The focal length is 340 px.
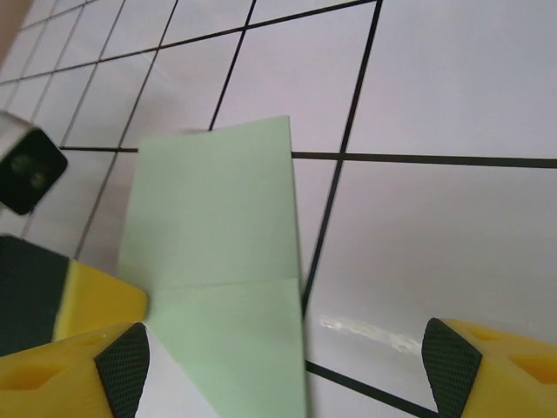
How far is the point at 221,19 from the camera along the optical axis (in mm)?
268

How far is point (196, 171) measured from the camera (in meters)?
0.226

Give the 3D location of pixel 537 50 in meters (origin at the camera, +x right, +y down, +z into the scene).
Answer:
(0.109, -0.068, 0.144)

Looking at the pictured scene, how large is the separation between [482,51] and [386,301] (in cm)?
12.1

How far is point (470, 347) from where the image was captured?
0.072 meters

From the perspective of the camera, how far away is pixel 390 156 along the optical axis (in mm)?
162

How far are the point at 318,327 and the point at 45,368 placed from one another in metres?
0.107

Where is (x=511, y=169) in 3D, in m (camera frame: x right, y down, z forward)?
(0.092, -0.017, 0.134)

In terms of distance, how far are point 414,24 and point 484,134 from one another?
0.075m

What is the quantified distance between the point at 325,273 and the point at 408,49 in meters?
0.122

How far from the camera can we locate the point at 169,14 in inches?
12.37

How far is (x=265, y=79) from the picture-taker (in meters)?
0.221

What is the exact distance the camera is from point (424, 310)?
0.134 m

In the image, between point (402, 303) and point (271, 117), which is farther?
point (271, 117)

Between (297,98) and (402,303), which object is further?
(297,98)

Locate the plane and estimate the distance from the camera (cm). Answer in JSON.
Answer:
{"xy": [213, 219], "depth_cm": 20.5}

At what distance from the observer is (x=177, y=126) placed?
252 millimetres

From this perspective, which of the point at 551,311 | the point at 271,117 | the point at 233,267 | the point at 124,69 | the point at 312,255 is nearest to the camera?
the point at 551,311
